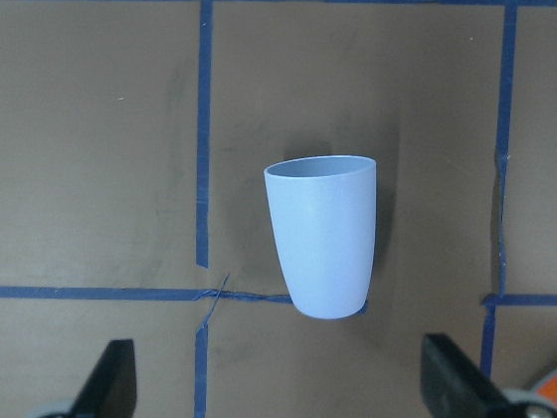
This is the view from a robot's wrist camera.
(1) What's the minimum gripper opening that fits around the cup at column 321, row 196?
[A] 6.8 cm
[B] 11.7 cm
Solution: A
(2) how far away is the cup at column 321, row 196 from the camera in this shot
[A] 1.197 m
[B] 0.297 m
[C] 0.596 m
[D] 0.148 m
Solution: B
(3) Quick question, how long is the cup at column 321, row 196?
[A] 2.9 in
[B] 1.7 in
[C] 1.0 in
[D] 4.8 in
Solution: D
